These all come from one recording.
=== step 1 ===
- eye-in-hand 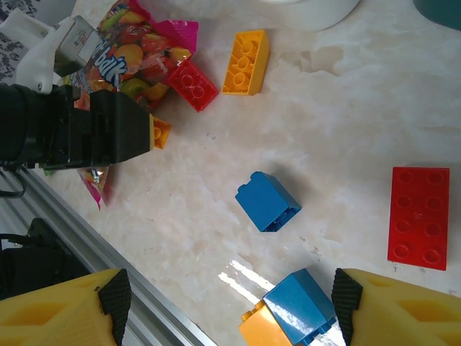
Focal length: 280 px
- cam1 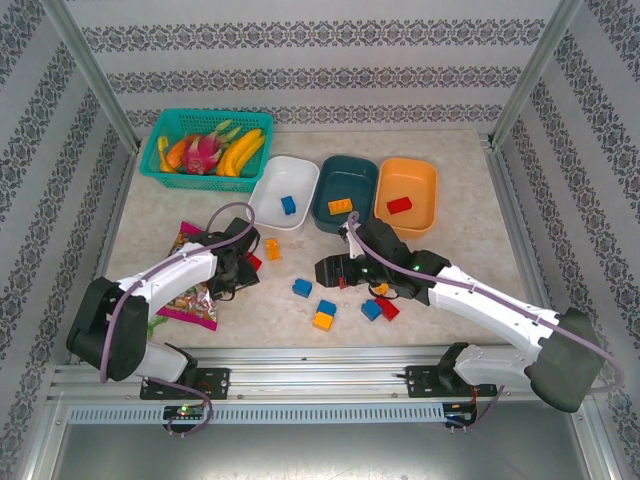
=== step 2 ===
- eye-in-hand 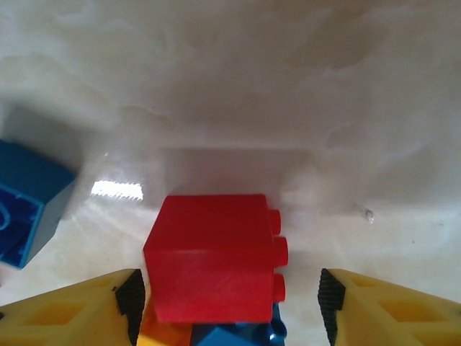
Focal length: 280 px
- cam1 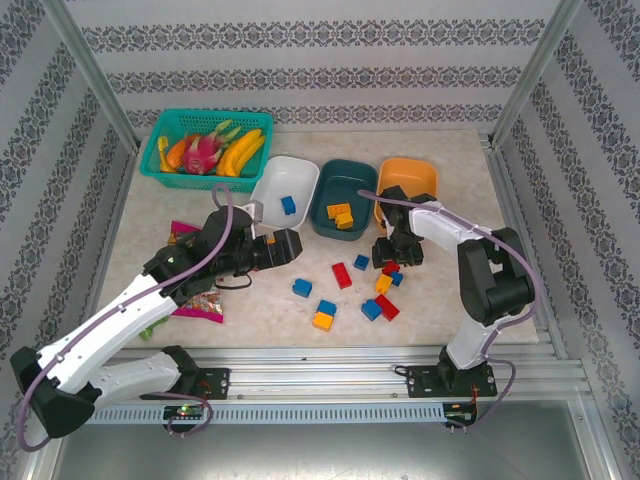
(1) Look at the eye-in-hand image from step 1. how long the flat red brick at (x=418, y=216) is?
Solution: 0.063m
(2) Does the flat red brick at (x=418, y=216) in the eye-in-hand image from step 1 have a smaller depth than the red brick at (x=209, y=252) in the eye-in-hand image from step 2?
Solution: no
